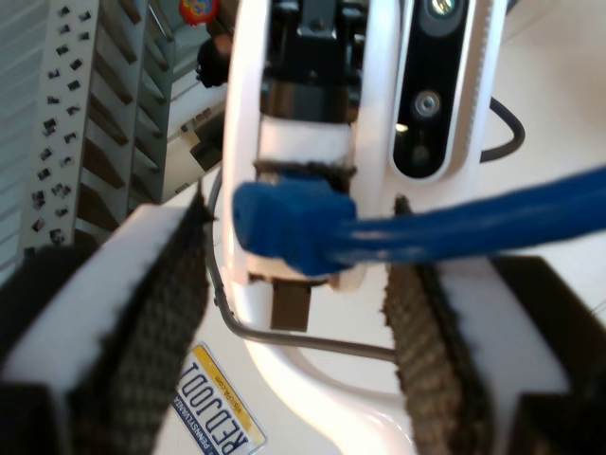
Input: What is the depth value of the surface at (568, 263)? Round it.
Output: The depth is 1.5 m.
Input: Roughly how far is the surface at (85, 86) from the surface at (568, 263) in the actual scene? Round it.
Output: Somewhere around 2.9 m.
Input: Distance between the surface at (552, 253) and the surface at (175, 125) please
Round it.
Output: Roughly 3.9 m.
